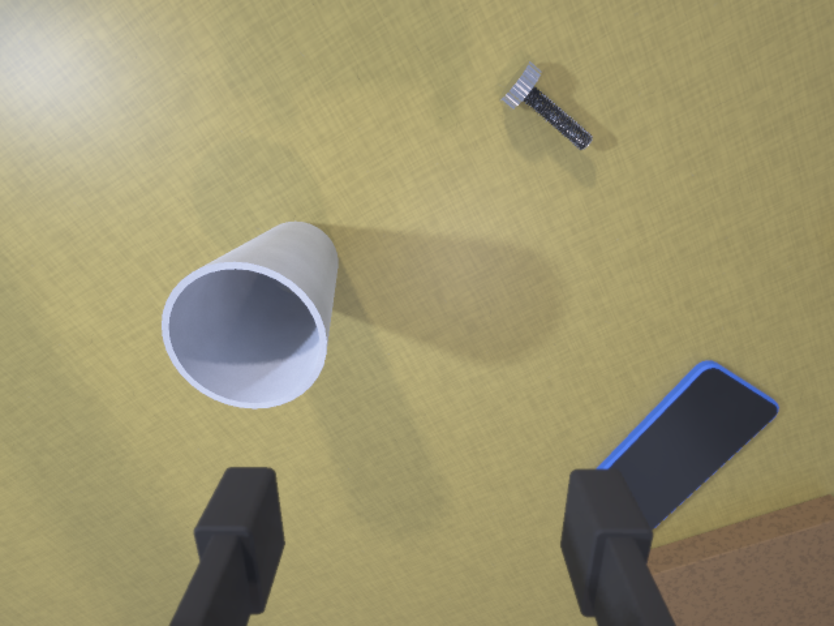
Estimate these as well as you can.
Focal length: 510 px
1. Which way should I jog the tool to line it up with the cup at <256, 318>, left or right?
Left.
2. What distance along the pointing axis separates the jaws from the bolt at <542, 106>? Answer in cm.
Approximately 20.0 cm.
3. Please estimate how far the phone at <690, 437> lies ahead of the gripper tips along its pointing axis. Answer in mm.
Approximately 215 mm.
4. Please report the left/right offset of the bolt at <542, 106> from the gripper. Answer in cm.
Right 6.2 cm.
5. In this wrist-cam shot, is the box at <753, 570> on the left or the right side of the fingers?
Right.
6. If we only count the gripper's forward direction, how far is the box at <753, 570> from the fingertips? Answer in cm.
Approximately 20.4 cm.
